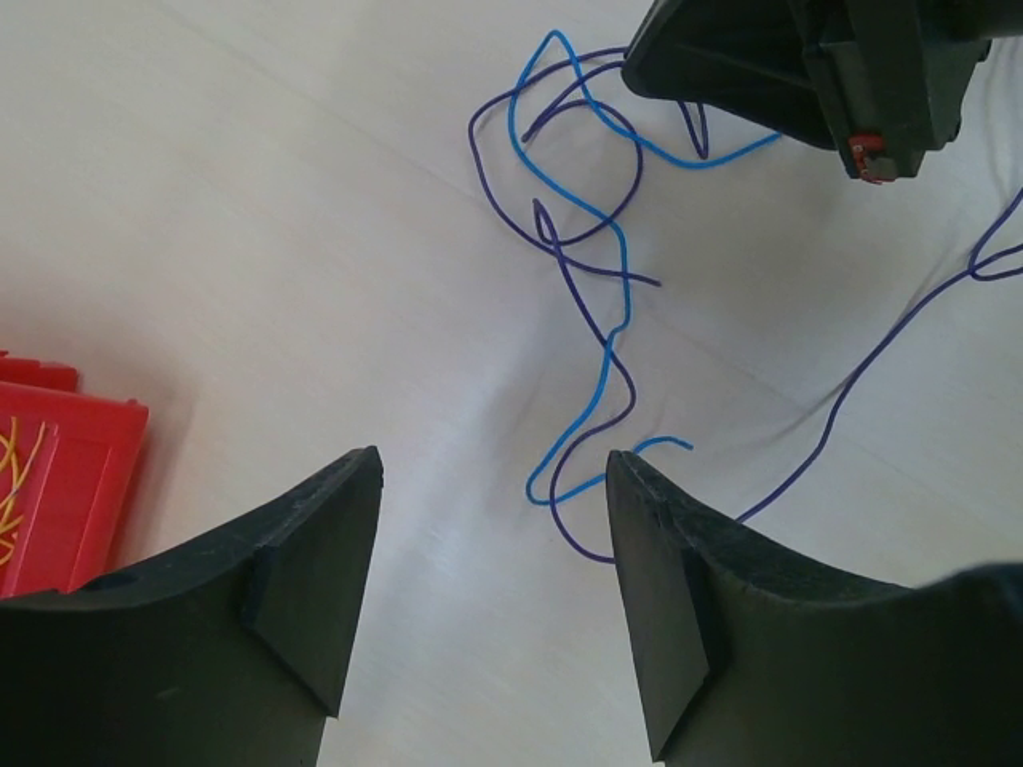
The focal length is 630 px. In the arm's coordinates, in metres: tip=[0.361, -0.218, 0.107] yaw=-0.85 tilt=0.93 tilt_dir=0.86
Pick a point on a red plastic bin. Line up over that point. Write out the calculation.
Red plastic bin: at (69, 499)
Spot straight below the gripper: (543, 442)
Gap right in the image ≈ -0.170 m
Gap up in the image ≈ -0.020 m
Image right, in the arm's axes = (cos(yaw), sin(yaw)) = (cos(-0.85), sin(-0.85)) = (0.660, -0.751)
Image up, in the arm's axes = (-sin(yaw), cos(yaw)) = (0.751, 0.660)
Move = gap right × image right + gap up × image up = -0.170 × (0.660, -0.751) + (-0.020) × (0.751, 0.660) = (-0.127, 0.114) m
Target = tip + move = (0.361, -0.218) + (-0.127, 0.114) = (0.234, -0.104) m
Length of the move = √((-0.127)² + 0.114²) = 0.171 m
Lined up already (within 0.02 m)? 0.171 ≥ 0.02, so no
